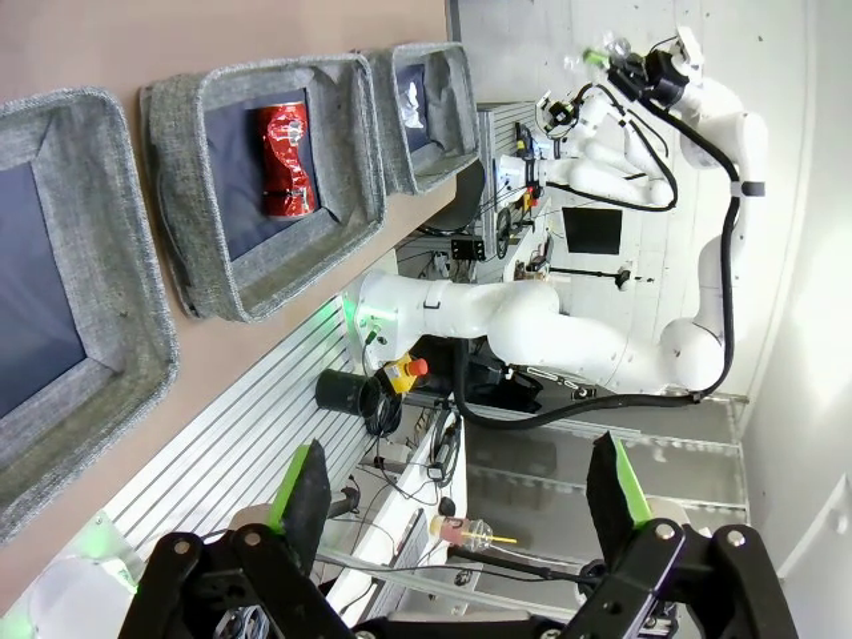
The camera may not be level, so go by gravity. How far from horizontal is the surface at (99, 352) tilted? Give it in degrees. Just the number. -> 16
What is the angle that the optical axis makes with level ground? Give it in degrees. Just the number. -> 20
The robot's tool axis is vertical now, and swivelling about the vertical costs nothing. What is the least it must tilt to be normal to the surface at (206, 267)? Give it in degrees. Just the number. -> 86
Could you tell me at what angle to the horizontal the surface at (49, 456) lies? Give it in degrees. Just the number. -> 78
